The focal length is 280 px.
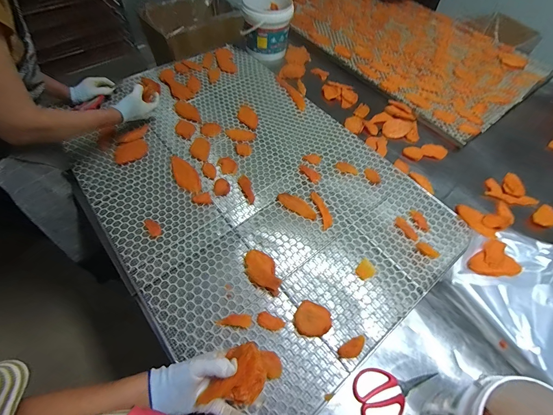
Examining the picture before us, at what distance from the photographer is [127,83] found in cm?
99.8

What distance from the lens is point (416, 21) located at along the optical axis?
1.32m

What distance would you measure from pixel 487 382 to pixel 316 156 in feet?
2.14

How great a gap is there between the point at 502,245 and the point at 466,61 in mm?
879

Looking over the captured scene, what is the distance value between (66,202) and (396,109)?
107.1cm

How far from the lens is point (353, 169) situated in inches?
33.61

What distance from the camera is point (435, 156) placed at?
89.6cm

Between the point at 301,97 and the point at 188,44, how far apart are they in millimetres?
734

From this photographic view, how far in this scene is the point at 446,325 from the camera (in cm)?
62.6

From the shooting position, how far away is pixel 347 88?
1051 millimetres

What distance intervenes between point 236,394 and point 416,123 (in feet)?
3.16

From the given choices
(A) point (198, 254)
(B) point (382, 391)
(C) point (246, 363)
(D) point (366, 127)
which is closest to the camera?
(C) point (246, 363)

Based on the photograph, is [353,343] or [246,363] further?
[353,343]

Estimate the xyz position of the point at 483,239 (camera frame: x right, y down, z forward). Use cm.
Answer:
(55.1, 8.6, 73.4)

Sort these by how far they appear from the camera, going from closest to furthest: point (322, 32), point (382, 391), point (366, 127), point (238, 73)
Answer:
point (382, 391)
point (366, 127)
point (238, 73)
point (322, 32)

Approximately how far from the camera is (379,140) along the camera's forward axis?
3.026 ft

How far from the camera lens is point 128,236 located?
2.233ft

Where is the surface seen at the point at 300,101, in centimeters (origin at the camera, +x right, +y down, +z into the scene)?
(8.8, -38.4, 100.4)

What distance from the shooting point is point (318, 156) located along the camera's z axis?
87.6 centimetres

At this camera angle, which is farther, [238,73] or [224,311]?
[238,73]

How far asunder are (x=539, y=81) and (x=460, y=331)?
112.3 centimetres

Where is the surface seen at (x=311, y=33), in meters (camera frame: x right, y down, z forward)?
(0.152, -0.760, 1.207)

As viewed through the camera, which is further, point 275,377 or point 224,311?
point 224,311
